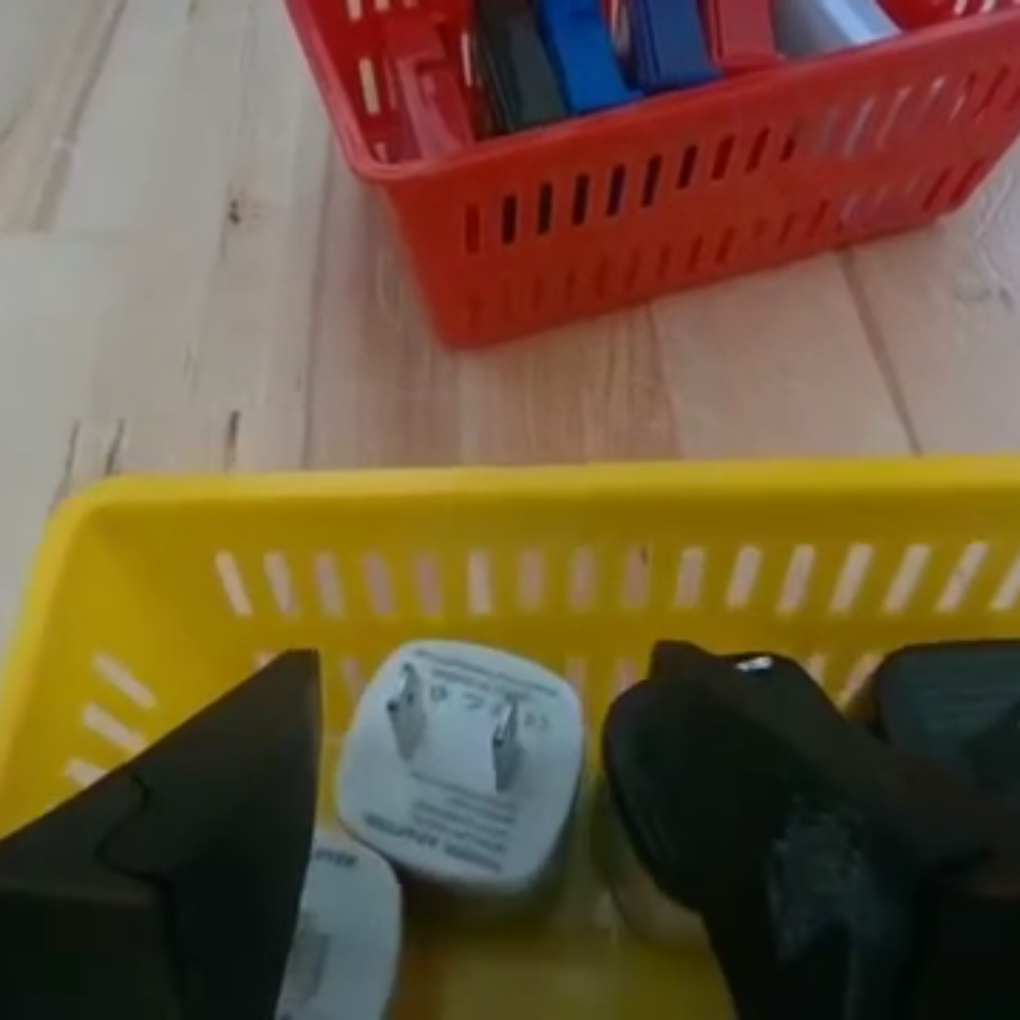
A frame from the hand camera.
<question>Answer right or left: where is the yellow basket located at (817, 562) relative to the red slotted plastic basket located at (590, 213) in the photo?</question>
<answer>right</answer>
<question>For the yellow basket located at (817, 562) to reach the red slotted plastic basket located at (590, 213), which vertical direction in the image does it need to move?</question>
<answer>up</answer>
<question>To reach where the white plug adapter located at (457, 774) sits, must the red slotted plastic basket located at (590, 213) move closer to the camera or farther from the camera?</question>
<answer>closer</answer>
<question>Would you say the white plug adapter is wider than 4 centimeters?</question>
<answer>no</answer>
<question>For the white plug adapter, the stationary target, which direction must the yellow basket located at (817, 562) be moved horizontally in the image?</question>
<answer>left</answer>
<question>In camera depth, does carrying the yellow basket located at (817, 562) to the red slotted plastic basket located at (590, 213) take it farther from the lens or closer to the lens?</question>
<answer>farther</answer>
<question>Which way in the image, up or down, should the robot move the yellow basket located at (817, 562) to put it at the white plug adapter?</question>
<answer>down</answer>
